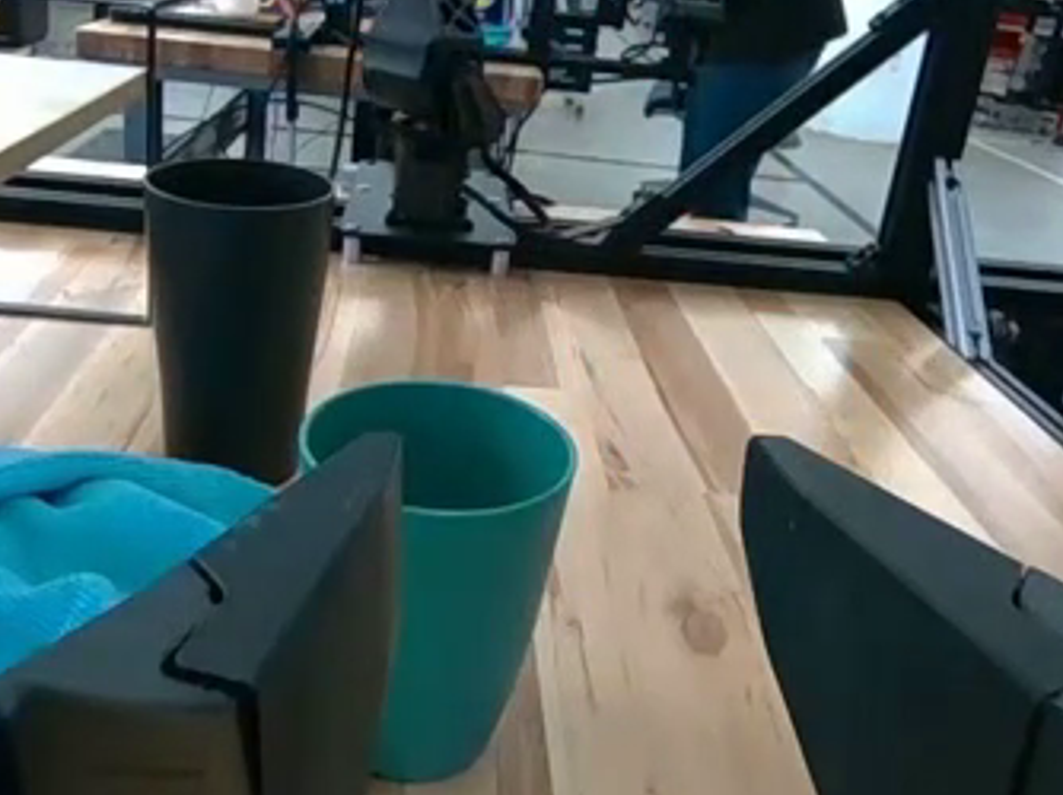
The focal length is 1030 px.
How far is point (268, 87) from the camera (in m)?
1.74
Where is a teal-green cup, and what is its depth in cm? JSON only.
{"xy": [440, 561], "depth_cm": 26.7}
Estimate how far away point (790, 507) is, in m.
0.09
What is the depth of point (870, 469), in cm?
52.5
